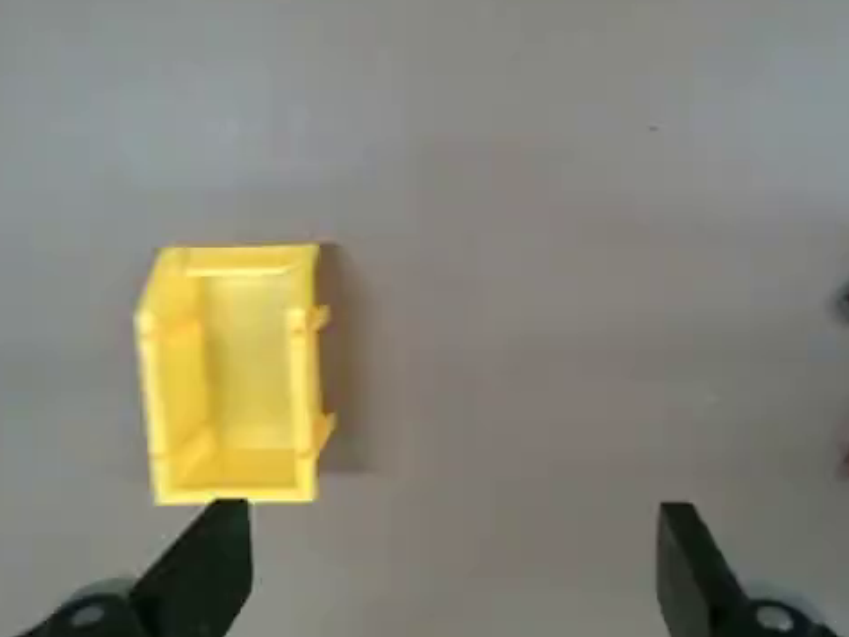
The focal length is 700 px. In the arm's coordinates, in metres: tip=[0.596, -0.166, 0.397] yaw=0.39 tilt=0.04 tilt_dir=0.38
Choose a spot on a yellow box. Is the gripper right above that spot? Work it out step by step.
Yellow box: at (230, 320)
Spot straight below the gripper: (472, 287)
Offset right in the picture ~ -0.190 m
Offset up in the picture ~ -0.026 m
Picture right, in the arm's axes = (cos(yaw), sin(yaw)) = (cos(0.39), sin(0.39)) = (0.925, 0.380)
Picture up, in the arm's axes = (-sin(yaw), cos(yaw)) = (-0.380, 0.925)
Move = offset right * picture right + offset up * picture up = -0.190 * (0.925, 0.380) + (-0.026) * (-0.380, 0.925) = (-0.166, -0.096) m
New position = tip + move = (0.596, -0.166) + (-0.166, -0.096) = (0.430, -0.262) m
Length of the move = sqrt((-0.166)**2 + (-0.096)**2) = 0.192 m
Lined up (within 0.02 m)? 0.192 >= 0.02, so no
